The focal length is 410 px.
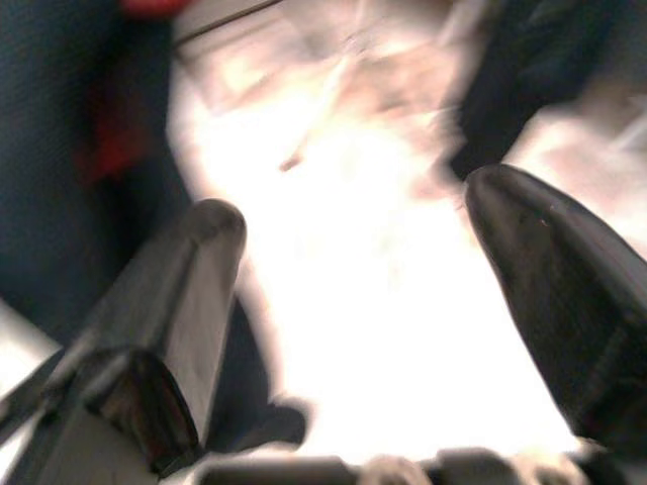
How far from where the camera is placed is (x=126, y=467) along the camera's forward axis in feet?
0.202

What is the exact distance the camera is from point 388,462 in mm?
56

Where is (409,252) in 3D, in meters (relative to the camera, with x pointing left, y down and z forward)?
(-0.217, 0.035, 1.009)

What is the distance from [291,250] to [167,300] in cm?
90.7

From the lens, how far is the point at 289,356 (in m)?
0.844

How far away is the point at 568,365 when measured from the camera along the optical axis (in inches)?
2.63

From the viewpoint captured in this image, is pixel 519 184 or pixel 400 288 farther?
pixel 400 288

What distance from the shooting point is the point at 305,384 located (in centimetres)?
82.1

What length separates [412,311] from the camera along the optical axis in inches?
36.46

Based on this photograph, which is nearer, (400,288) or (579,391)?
(579,391)

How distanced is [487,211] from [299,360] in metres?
0.800

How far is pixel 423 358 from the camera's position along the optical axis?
2.867ft

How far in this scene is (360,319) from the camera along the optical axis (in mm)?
901

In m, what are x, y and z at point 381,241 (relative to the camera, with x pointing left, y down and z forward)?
(-0.147, 0.010, 1.014)

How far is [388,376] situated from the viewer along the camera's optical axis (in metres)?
0.846

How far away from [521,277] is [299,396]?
2.615 feet

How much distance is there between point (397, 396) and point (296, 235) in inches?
16.73

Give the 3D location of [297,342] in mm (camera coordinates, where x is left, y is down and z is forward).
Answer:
(52, 220, 860)

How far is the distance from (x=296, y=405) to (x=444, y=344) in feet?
1.141

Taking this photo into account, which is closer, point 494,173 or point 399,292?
point 494,173

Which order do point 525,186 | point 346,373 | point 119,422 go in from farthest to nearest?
point 346,373, point 525,186, point 119,422

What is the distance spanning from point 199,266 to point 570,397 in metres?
0.066

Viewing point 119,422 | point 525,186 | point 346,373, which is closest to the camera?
point 119,422
